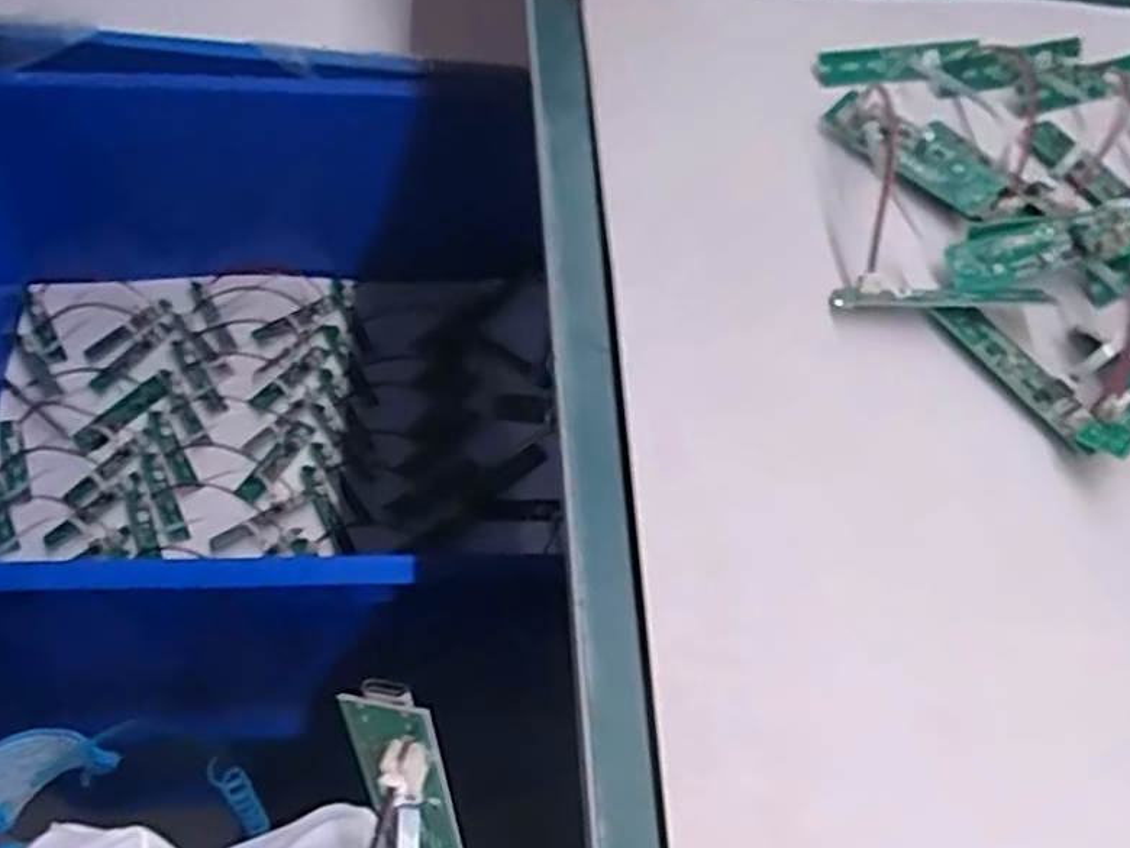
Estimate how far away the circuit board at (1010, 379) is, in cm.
35.8
